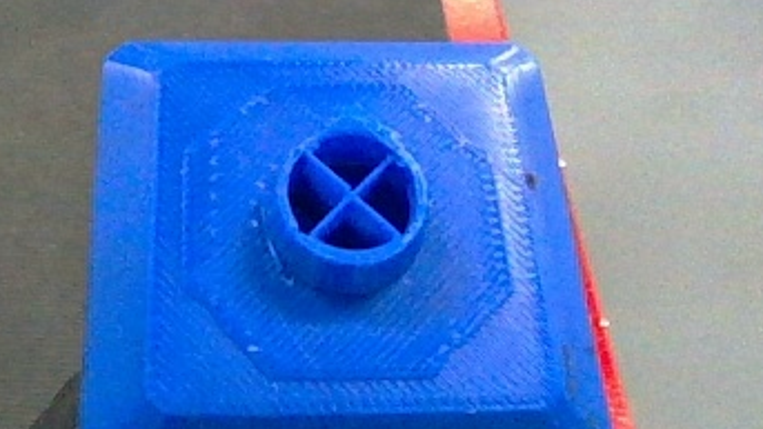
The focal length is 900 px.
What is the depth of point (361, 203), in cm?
7.3
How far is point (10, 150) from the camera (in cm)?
39.0
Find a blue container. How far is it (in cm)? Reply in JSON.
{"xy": [339, 356], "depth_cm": 7.0}
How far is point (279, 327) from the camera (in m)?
0.071
